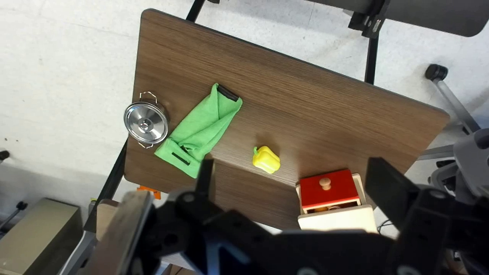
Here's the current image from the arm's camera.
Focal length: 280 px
in camera coordinates (x forward, y right, z down), what is the position of the yellow pepper? use m. -> (0.621, 0.048, 0.045)
